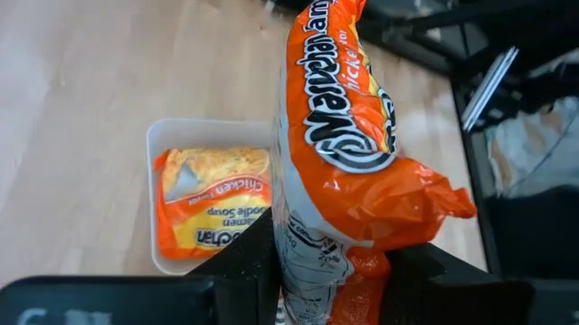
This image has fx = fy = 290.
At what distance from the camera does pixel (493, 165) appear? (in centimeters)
57.5 cm from the camera.
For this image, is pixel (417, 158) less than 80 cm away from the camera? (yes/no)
Yes
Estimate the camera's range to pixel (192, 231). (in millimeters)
The camera is 261 mm from pixel (192, 231).
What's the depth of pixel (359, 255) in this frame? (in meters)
0.066 m or so.
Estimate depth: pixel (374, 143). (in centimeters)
I'd say 6.9 cm.
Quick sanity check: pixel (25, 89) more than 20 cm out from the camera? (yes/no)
Yes
